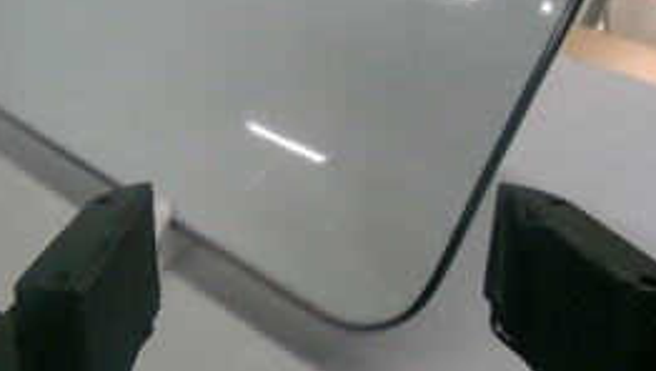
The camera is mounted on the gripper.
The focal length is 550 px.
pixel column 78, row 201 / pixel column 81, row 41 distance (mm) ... 80
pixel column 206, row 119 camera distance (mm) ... 223
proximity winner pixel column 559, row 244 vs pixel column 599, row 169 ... pixel column 559, row 244
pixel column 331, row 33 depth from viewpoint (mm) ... 205
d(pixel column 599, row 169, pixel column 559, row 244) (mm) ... 263
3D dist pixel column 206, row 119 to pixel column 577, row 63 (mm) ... 290
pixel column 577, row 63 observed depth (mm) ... 399
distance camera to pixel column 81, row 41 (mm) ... 251
